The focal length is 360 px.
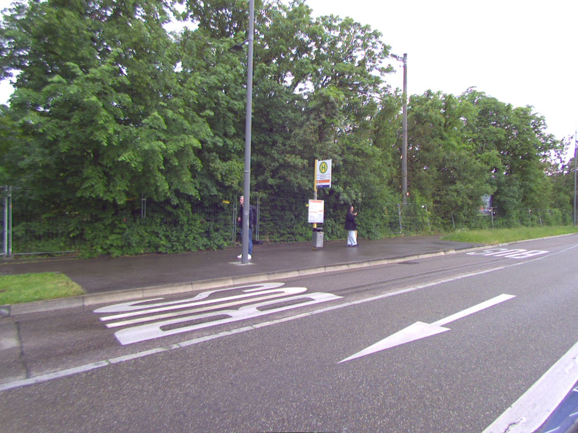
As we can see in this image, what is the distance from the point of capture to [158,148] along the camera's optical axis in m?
10.4

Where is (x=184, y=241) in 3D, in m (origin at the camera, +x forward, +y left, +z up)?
(12.88, 3.72, -0.87)

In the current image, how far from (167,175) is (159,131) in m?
1.34

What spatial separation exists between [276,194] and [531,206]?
33.7 m

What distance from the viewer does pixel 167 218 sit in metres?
12.7

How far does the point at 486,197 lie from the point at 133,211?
27644 millimetres

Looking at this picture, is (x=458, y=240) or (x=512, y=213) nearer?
(x=458, y=240)

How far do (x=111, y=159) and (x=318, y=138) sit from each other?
9694 millimetres

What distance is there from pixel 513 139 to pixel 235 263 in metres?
33.6

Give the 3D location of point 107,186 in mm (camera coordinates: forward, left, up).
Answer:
(10036, 5040, 799)

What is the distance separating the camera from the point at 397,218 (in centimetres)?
2239

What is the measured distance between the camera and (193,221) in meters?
13.1

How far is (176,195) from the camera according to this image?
518 inches

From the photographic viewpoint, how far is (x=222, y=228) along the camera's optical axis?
13972mm

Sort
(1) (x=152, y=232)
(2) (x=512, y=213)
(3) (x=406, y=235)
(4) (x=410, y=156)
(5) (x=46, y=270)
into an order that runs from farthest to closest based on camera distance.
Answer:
(2) (x=512, y=213) → (4) (x=410, y=156) → (3) (x=406, y=235) → (1) (x=152, y=232) → (5) (x=46, y=270)

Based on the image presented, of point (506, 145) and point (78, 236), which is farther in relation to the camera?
point (506, 145)

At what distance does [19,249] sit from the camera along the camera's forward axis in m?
10.3

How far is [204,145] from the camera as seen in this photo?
12.7 meters

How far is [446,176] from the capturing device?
28790mm

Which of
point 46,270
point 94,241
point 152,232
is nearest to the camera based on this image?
point 46,270

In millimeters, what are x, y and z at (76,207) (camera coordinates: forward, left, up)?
(10863, 6354, 250)

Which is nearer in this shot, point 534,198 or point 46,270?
point 46,270

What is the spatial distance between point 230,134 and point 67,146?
719 cm
